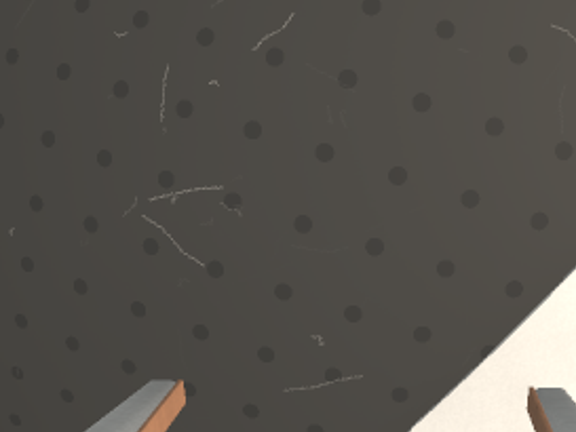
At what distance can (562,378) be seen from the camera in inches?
4.88

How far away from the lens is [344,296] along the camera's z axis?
130 mm

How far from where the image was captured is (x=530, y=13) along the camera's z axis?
111mm

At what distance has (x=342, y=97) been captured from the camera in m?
0.122

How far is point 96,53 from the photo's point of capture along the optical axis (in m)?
0.129
